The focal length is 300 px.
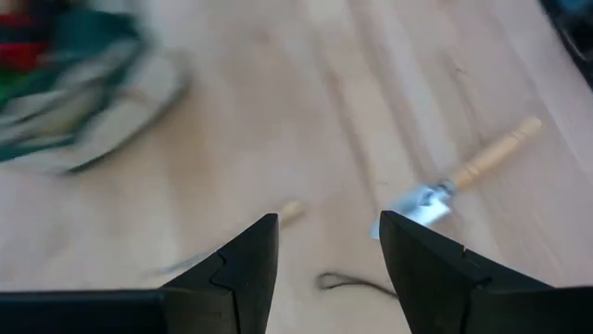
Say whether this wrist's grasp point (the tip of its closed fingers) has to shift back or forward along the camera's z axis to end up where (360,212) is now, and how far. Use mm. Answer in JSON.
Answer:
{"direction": "forward", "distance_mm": 164}

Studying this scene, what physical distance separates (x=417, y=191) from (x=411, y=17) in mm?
189

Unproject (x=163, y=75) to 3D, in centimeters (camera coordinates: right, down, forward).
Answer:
(-11.9, -8.3, 26.1)

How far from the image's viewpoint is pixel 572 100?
0.28 m

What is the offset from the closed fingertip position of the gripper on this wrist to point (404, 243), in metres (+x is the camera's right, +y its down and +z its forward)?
(0.020, 0.002, -0.024)

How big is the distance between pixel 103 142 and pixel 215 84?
0.12 m

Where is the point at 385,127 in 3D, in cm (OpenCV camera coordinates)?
(8.4, -4.1, 29.1)

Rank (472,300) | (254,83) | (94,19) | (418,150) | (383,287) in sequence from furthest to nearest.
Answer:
(254,83), (418,150), (383,287), (94,19), (472,300)

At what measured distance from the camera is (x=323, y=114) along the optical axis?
301 millimetres

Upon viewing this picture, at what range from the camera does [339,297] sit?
257 millimetres

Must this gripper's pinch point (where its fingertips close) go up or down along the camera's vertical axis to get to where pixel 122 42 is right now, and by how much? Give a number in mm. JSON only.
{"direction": "up", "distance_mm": 99}

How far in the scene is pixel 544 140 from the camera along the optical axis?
27.2 cm

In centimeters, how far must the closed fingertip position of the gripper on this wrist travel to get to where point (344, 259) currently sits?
16.9

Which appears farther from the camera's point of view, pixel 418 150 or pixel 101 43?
pixel 418 150

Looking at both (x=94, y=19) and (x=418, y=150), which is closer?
(x=94, y=19)

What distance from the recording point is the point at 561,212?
0.836ft

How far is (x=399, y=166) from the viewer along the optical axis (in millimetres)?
280

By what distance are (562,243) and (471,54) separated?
0.628 feet

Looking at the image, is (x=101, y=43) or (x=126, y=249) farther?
(x=126, y=249)

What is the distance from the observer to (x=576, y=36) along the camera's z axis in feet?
0.91

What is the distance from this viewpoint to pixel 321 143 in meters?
0.29

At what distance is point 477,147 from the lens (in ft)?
0.91

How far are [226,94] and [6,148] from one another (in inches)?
7.15

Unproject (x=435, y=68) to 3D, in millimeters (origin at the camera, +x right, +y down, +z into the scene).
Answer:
(138, -103, 301)

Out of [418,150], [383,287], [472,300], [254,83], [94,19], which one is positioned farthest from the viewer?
[254,83]

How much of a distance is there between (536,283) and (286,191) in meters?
0.23

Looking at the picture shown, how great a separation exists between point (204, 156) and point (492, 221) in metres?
0.27
